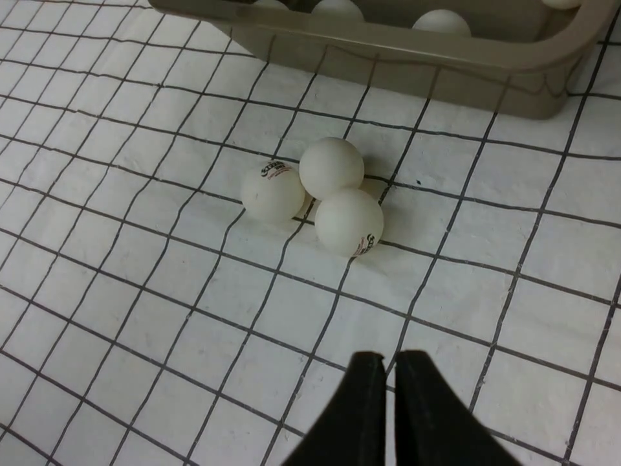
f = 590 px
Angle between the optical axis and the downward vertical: 37°
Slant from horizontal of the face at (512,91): 75°
